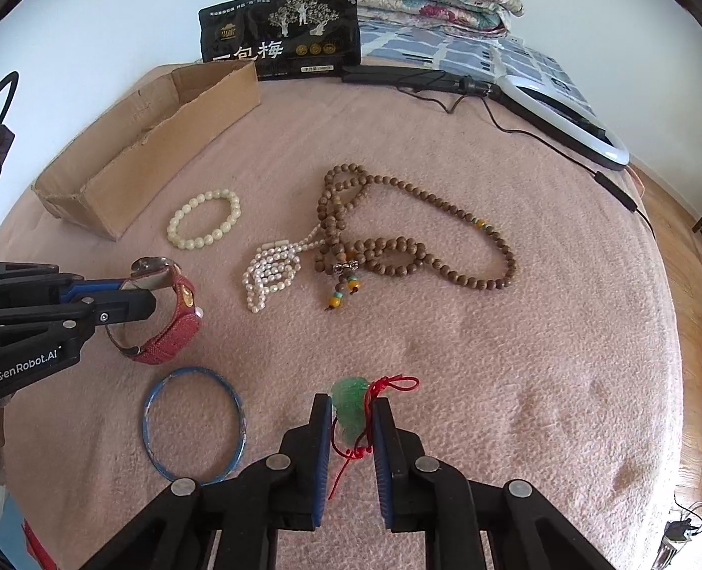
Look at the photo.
depth of the spot at 486,266 (centimeters) ... 19.7
depth of the spot at 286,424 (centimeters) ... 14.5
depth of the spot at 228,319 (centimeters) ... 17.6
depth of the spot at 500,479 (centimeters) ... 12.6
depth of the spot at 331,253 (centimeters) ... 19.5
